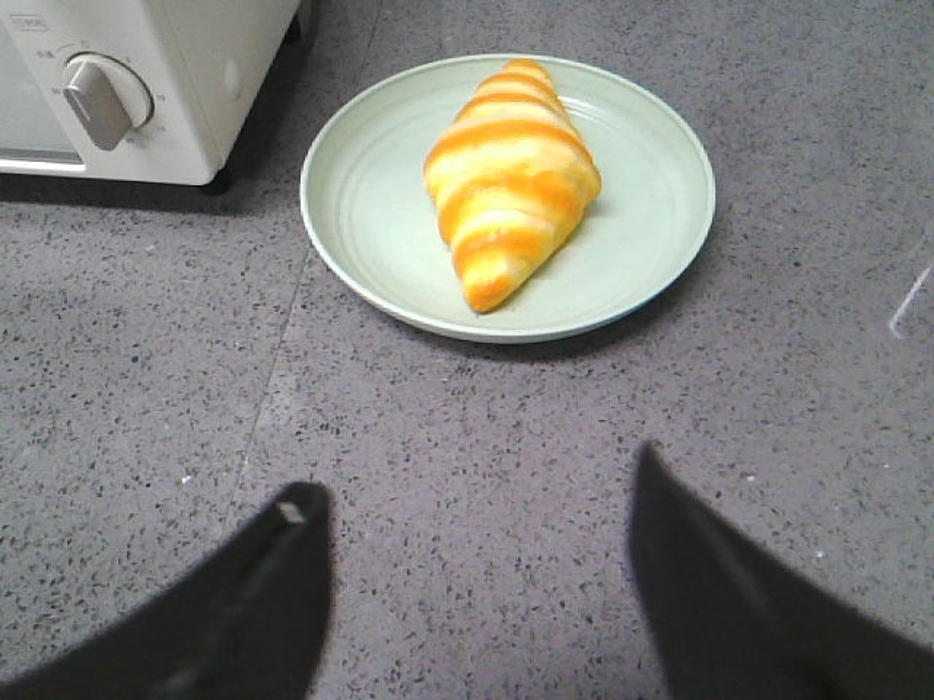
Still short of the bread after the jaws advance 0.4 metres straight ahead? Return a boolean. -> false
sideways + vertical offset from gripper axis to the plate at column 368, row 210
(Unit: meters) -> left: 0.053 metres, up: 0.001 metres
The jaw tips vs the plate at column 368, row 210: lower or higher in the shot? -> lower
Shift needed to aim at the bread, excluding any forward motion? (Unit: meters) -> right: 0.017 metres, up: 0.026 metres
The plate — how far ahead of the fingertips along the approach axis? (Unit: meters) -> 0.265 metres
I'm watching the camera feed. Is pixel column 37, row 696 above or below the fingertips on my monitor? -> below
